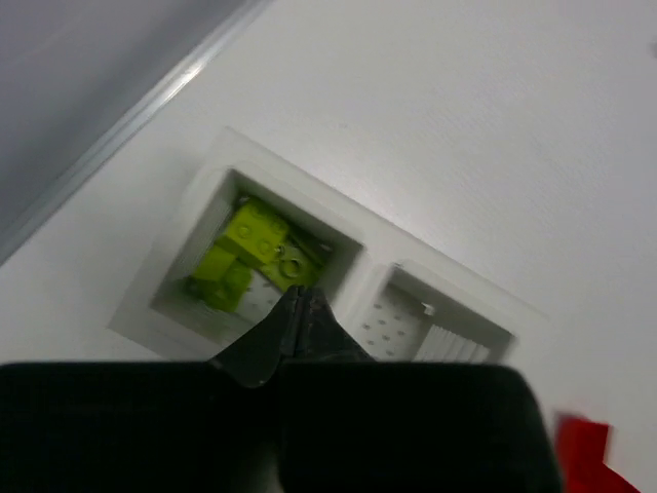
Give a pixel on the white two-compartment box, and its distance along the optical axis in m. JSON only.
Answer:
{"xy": [370, 269], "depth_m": 0.191}

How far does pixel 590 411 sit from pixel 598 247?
0.142 m

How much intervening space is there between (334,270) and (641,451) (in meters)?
0.338

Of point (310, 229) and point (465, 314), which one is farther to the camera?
point (310, 229)

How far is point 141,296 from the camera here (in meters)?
0.180

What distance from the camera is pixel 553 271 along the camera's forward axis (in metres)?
0.340

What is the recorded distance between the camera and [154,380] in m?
0.033

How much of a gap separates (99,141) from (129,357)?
17.2 centimetres

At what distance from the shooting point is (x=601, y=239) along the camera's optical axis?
1.130 ft

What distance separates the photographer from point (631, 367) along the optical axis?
34.8 centimetres

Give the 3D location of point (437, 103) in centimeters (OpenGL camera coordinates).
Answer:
(9.6, 12.1, -33.0)

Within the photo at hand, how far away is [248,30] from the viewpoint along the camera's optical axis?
1.037ft

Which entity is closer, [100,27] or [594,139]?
[100,27]

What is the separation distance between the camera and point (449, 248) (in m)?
0.331

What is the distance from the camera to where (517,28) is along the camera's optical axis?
1.104ft

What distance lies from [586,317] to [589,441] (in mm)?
99

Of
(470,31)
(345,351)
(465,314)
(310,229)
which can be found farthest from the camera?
(470,31)

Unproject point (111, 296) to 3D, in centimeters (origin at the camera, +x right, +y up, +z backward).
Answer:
(-15.9, -3.5, -30.5)
